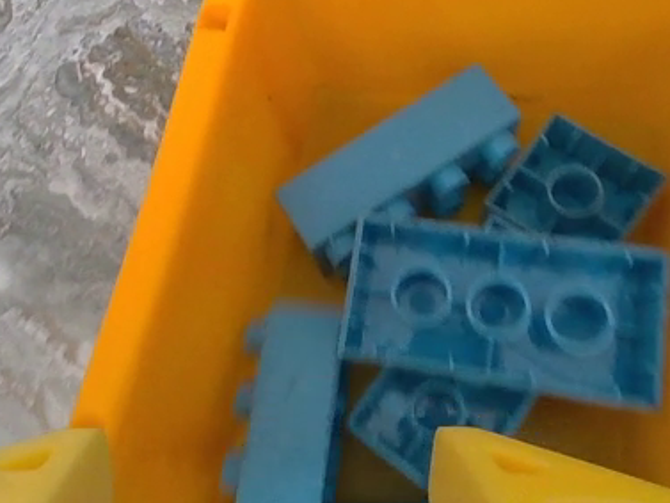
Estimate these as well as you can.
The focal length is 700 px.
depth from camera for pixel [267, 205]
Roughly 0.186 m from the viewpoint.
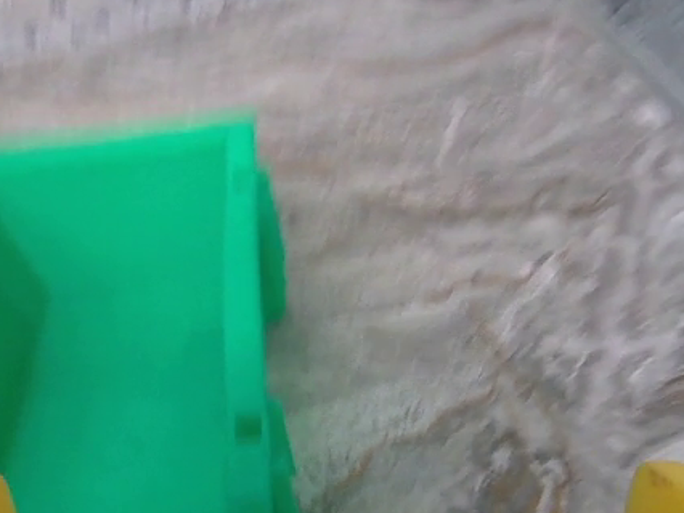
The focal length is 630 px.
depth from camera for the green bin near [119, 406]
Roughly 0.241 m from the viewpoint.
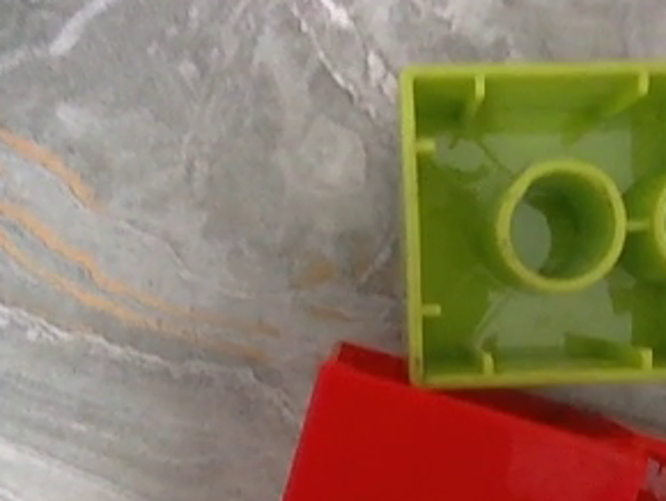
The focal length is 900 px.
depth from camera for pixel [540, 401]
Roughly 0.110 m from the viewpoint.
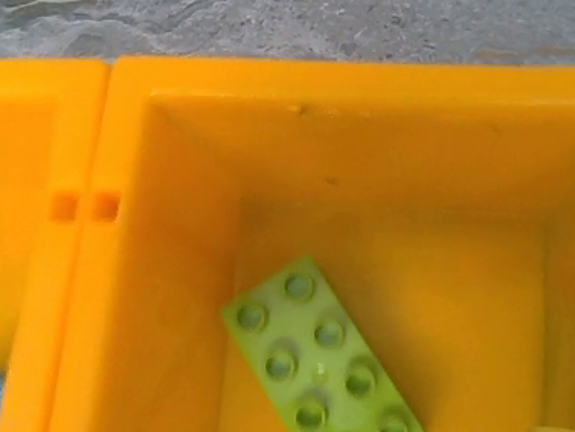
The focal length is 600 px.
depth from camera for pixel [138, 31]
Roughly 0.231 m from the viewpoint.
